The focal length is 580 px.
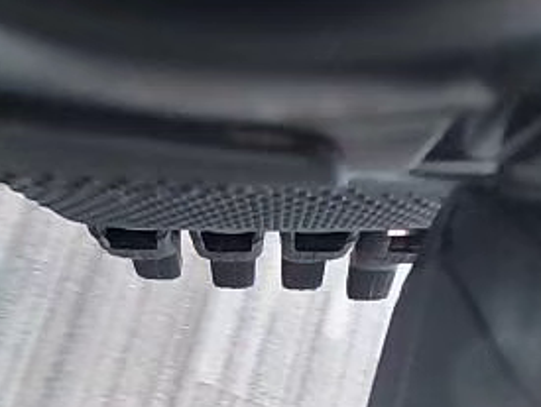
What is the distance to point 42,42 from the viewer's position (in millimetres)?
52

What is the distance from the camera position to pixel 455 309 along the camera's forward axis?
0.060 meters

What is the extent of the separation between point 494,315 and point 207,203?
0.138ft

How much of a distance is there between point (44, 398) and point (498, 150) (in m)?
0.601

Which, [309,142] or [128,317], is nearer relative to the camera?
[309,142]

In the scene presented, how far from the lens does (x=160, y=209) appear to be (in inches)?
3.43

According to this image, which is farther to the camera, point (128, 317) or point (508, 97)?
point (128, 317)

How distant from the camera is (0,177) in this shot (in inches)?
2.75

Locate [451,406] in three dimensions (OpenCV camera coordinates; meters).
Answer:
(0.019, 0.021, 0.057)

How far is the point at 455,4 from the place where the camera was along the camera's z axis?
0.048 metres

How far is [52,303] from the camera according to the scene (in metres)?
0.586

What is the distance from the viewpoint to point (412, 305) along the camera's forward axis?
0.212 feet

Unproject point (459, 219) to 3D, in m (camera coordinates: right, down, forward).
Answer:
(0.020, 0.002, 0.062)

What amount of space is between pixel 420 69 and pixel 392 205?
1.56 inches

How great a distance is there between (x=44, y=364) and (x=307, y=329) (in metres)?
0.324

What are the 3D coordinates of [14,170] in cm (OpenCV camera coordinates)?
(-2.8, -0.3, 6.5)

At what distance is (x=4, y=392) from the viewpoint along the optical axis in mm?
547

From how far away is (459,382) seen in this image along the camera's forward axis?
5.8cm

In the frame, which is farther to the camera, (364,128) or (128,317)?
(128,317)

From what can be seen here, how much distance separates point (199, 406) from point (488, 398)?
635 mm

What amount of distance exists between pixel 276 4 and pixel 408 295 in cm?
3.4
